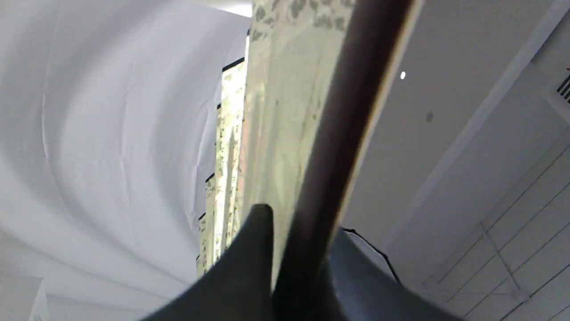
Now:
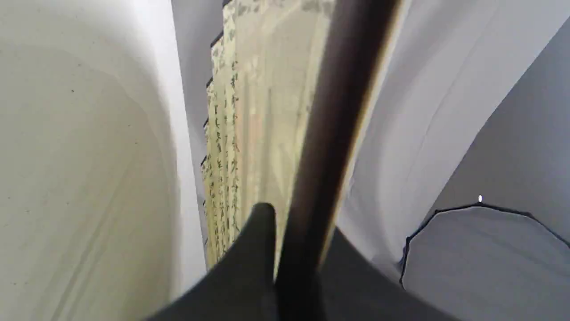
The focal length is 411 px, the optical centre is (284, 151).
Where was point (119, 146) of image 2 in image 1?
out of view
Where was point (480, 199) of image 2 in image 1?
hidden
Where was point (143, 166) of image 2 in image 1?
out of view
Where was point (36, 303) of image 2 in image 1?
out of view
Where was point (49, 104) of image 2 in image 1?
out of view
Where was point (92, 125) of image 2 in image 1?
out of view
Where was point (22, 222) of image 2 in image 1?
out of view
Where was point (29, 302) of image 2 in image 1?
out of view
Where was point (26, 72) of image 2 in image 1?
out of view
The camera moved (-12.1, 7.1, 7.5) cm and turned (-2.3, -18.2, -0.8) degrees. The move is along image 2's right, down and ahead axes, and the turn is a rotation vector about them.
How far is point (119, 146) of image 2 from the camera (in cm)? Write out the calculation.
In image 1: out of view, so can't triangulate
Depth ≈ 28.7 cm
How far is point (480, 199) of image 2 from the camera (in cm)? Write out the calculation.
In image 1: hidden, so can't triangulate
Depth ≈ 231.1 cm
